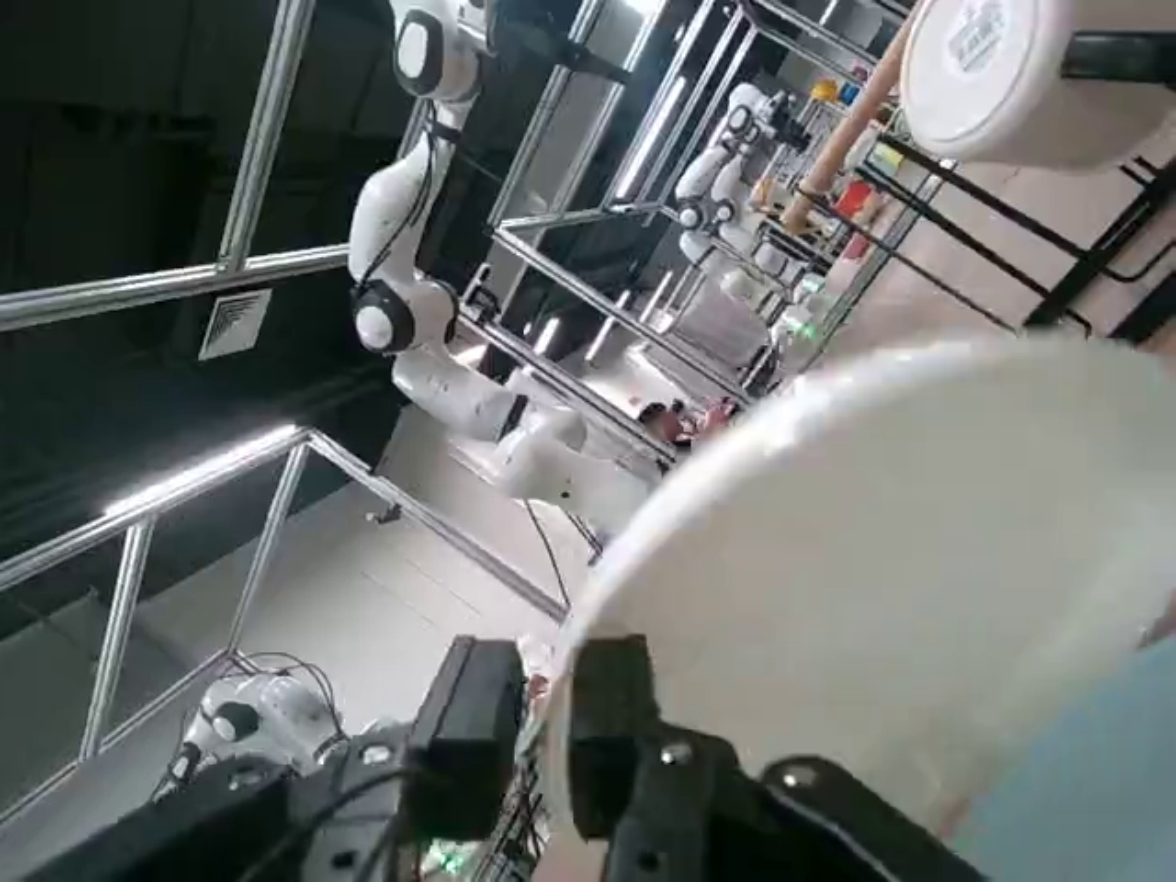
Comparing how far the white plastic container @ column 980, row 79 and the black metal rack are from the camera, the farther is the black metal rack.
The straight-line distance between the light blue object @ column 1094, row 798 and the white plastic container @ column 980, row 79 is 10.8 inches.
